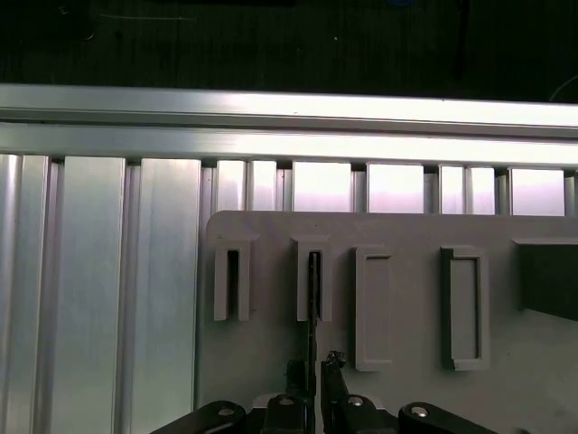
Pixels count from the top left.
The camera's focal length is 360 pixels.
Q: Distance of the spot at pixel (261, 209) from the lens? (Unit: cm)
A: Estimated at 18.6 cm.
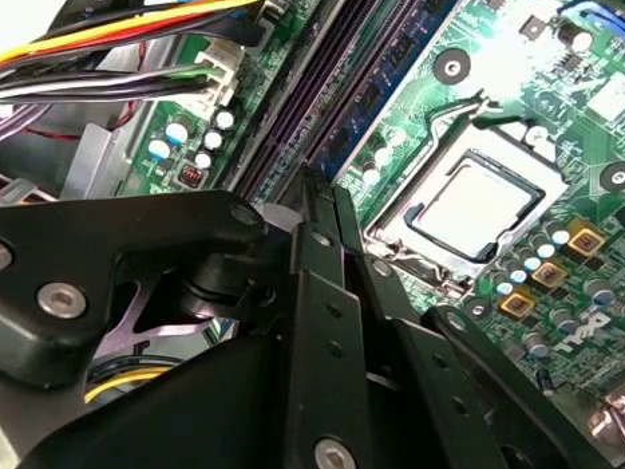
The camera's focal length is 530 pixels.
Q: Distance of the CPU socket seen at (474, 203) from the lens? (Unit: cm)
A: Estimated at 19.9 cm.
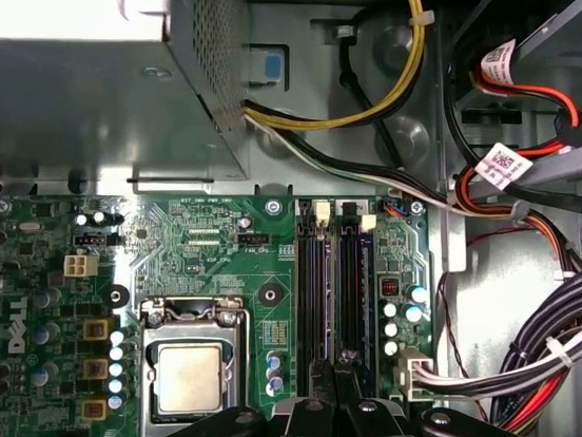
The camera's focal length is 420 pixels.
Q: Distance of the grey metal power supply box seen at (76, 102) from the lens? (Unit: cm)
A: Estimated at 10.1 cm.
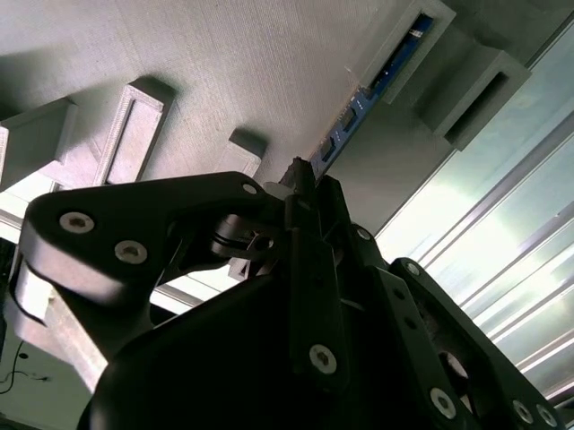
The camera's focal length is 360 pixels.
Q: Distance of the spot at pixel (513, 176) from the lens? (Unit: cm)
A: Estimated at 17.4 cm.
